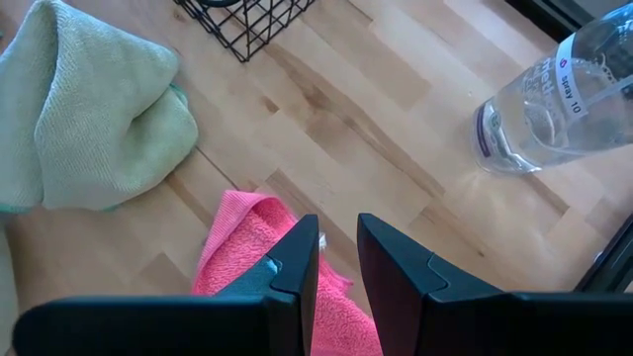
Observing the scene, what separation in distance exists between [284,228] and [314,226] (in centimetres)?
20.4

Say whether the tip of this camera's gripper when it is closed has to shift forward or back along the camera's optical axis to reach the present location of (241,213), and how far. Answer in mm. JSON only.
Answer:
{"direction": "forward", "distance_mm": 175}

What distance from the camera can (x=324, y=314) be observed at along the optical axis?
0.268 metres

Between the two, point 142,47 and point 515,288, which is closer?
point 142,47

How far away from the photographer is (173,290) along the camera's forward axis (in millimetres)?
296

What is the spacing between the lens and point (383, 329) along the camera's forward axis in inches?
3.31

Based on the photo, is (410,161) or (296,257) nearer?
(296,257)

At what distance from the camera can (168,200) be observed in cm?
31.1

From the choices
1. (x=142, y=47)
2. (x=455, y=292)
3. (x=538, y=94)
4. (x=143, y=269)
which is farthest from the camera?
(x=143, y=269)

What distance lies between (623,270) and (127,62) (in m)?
0.476

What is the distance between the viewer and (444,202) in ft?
1.043

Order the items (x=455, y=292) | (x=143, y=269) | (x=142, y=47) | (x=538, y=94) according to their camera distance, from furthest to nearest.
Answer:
(x=143, y=269), (x=142, y=47), (x=538, y=94), (x=455, y=292)

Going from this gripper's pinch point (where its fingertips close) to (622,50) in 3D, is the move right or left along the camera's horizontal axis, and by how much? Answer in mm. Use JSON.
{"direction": "right", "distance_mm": 164}

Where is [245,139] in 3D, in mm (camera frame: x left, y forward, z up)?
(69, 325, 37)

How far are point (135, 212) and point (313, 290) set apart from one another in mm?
287

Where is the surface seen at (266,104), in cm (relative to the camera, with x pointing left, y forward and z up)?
(4.9, 33.3, 7.4)

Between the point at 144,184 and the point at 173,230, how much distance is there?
0.054 meters

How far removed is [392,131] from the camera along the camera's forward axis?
0.331 meters

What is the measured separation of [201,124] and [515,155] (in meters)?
0.299

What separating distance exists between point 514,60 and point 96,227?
46.7 centimetres

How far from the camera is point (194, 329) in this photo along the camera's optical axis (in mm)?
34

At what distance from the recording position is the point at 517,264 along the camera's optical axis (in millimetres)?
307

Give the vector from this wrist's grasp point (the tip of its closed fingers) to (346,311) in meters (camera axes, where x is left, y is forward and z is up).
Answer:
(-0.017, 0.159, -0.095)

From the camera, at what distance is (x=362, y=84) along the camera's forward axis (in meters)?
0.340

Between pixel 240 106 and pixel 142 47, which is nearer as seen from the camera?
pixel 142 47

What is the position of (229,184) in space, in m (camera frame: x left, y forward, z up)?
(0.083, 0.316, -0.008)

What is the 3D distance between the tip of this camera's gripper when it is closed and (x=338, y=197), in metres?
0.207
